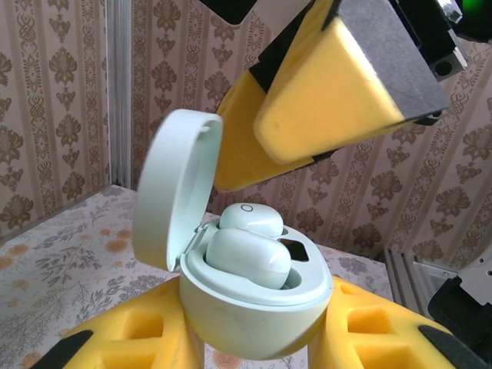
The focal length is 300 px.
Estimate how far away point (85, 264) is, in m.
0.521
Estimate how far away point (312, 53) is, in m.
0.082
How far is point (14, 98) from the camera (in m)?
0.529
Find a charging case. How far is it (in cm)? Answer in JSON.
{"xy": [254, 322], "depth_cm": 6.6}
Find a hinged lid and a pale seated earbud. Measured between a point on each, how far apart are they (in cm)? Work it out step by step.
Hinged lid: pixel (178, 173), depth ≈ 6.6 cm
Pale seated earbud: pixel (250, 255), depth ≈ 7.3 cm
Offset in the image plane ≈ 2.5 cm
Depth offset = 7.3 − 6.6 = 0.7 cm
Distance = √(offset in the image plane² + depth offset²) = √(2.5² + 0.7²) = 2.6 cm
